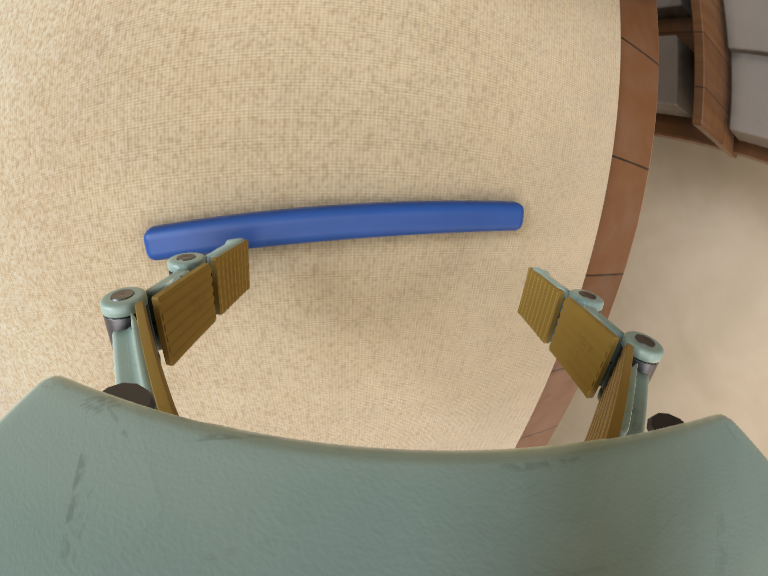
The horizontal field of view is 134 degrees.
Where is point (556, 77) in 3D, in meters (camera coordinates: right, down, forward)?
(0.149, -0.182, 0.216)

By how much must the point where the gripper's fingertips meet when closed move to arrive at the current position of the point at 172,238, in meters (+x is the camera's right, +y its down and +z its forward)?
(-0.147, -0.027, -0.009)

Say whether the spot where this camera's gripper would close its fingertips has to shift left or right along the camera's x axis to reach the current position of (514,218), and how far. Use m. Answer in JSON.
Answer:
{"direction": "right", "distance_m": 0.104}

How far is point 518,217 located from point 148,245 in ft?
0.93

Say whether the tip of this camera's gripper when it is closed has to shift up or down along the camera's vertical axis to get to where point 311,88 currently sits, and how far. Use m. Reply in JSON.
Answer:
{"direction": "up", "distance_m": 0.124}

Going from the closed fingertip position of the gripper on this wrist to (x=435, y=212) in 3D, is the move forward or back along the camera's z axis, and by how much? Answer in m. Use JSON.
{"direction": "forward", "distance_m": 0.033}

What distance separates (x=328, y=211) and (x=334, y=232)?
1.5 cm

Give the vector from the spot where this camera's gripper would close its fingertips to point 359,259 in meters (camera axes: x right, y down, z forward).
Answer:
(-0.021, -0.014, 0.048)

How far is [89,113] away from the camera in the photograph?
0.14m

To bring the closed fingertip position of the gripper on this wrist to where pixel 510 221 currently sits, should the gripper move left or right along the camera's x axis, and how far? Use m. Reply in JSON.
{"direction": "right", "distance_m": 0.100}

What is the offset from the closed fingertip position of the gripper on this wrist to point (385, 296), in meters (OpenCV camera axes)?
(-0.002, 0.014, 0.068)

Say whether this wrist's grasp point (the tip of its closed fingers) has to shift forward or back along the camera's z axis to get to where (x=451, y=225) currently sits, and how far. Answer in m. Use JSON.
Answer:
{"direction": "forward", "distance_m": 0.040}

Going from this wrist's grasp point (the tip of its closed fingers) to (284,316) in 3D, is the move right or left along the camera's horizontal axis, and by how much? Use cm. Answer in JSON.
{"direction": "left", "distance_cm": 8.2}

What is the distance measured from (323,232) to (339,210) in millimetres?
18

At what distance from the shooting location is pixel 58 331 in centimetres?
19.8

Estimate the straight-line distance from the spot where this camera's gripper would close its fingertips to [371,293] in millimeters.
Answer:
66

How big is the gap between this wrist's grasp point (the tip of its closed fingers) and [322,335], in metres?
0.10

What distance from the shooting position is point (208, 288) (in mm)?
146

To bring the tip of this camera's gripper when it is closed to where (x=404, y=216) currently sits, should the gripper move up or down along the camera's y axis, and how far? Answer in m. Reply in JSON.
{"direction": "up", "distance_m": 0.043}

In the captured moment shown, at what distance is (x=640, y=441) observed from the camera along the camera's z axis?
0.03 meters
